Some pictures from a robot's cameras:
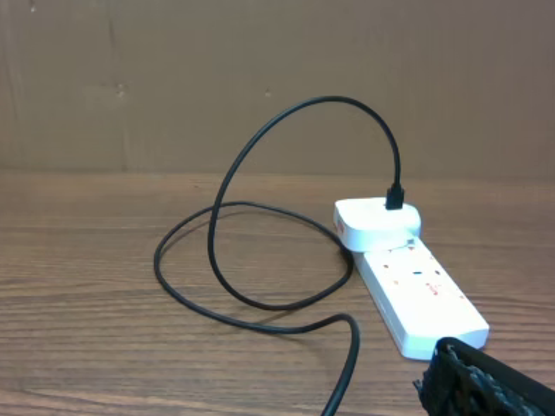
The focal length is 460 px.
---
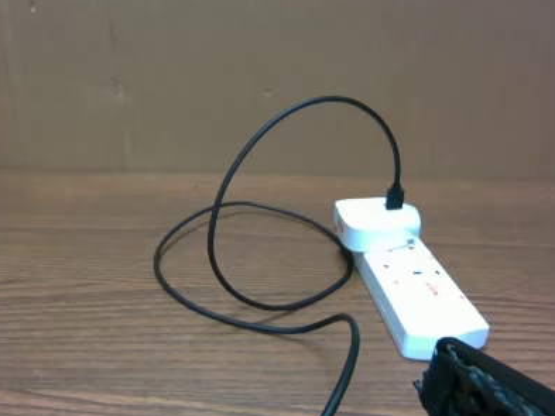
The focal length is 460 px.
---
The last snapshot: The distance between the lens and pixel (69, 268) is 413 millimeters.
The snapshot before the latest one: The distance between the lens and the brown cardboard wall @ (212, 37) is 541 millimeters.
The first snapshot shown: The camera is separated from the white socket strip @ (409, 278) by 388 millimeters.
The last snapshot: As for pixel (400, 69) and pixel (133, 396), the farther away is pixel (400, 69).
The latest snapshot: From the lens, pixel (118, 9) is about 520 millimeters away.
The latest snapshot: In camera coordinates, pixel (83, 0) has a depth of 514 millimeters.
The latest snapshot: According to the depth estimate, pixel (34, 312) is 358 millimeters from the camera.
